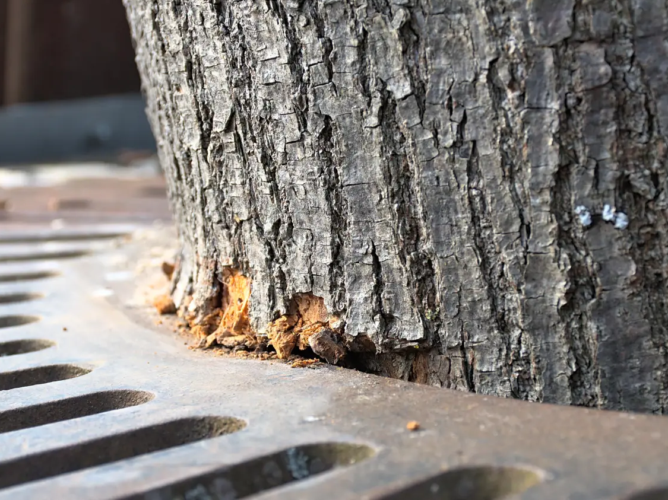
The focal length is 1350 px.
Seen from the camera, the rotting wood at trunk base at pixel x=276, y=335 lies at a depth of 0.54m.
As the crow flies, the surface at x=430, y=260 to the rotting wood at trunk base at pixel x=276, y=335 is 0.08m.
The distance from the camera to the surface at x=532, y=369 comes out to 0.49m.
